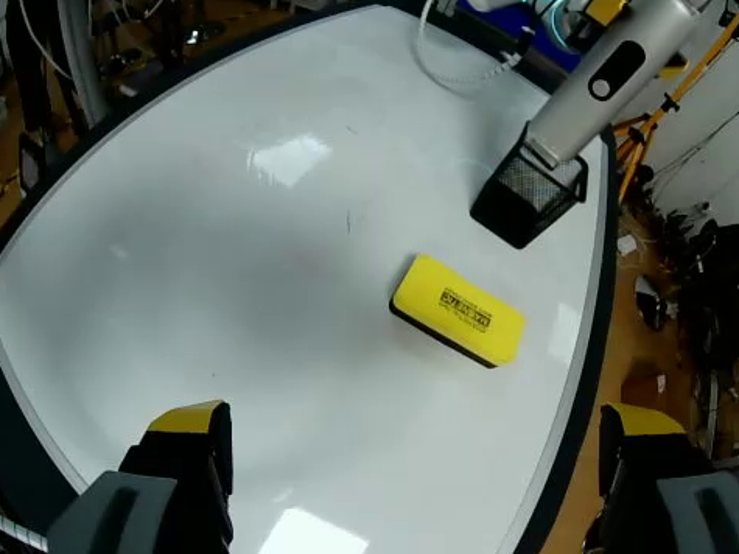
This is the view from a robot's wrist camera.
Q: The eraser near (458, 310): how long? [inches]
A: 5 inches
